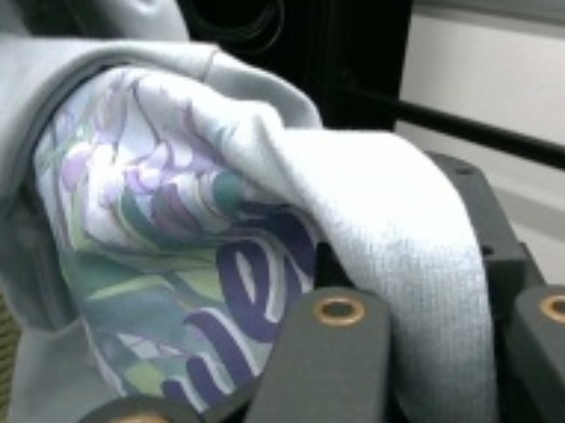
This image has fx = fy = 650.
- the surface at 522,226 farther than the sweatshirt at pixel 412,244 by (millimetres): 1494
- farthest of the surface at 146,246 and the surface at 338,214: surface at 146,246
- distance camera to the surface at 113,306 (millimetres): 166
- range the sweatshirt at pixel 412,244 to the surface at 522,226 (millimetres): 1606
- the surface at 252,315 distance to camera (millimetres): 143
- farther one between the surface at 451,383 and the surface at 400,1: surface at 400,1
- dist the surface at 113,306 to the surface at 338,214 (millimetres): 97
